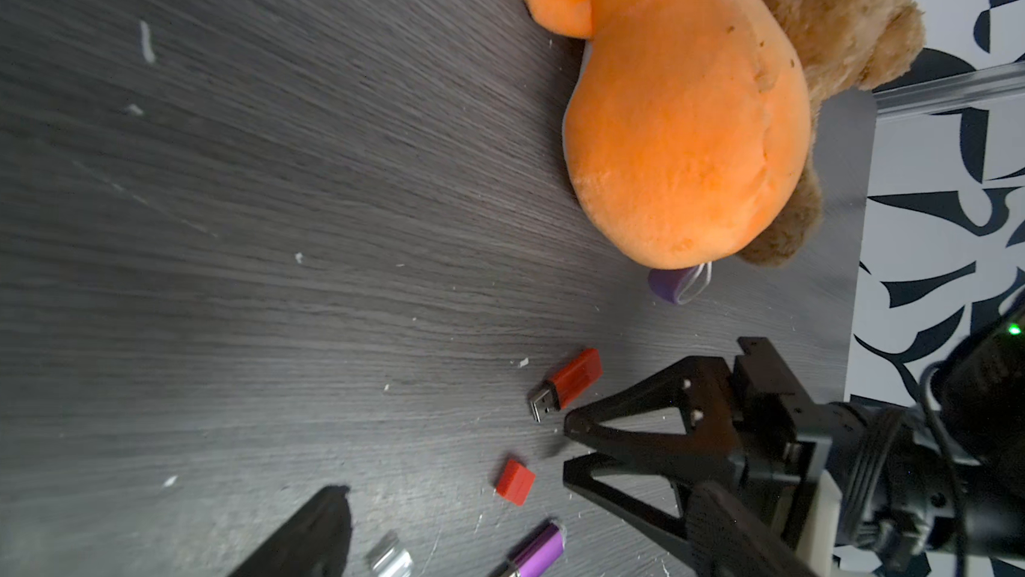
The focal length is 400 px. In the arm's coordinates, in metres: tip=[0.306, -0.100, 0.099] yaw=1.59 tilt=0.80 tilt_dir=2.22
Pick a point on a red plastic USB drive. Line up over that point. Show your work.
Red plastic USB drive: at (566, 384)
Spot straight below the gripper: (377, 414)
Error right in the image ≈ 0.100 m
Error up in the image ≈ -0.004 m
Image right, in the arm's axes = (cos(yaw), sin(yaw)) = (cos(1.59), sin(1.59)) = (-0.019, 1.000)
Image up, in the arm's axes = (-sin(yaw), cos(yaw)) = (-1.000, -0.019)
Move = error right × image right + error up × image up = 0.100 × (-0.019, 1.000) + (-0.004) × (-1.000, -0.019) = (0.002, 0.100) m
New position = tip + move = (0.306, -0.100) + (0.002, 0.100) = (0.308, 0.000) m
Distance to move = √(0.002² + 0.100²) = 0.100 m
Lined up before the move (within 0.02 m)? 0.100 ≥ 0.02, so no
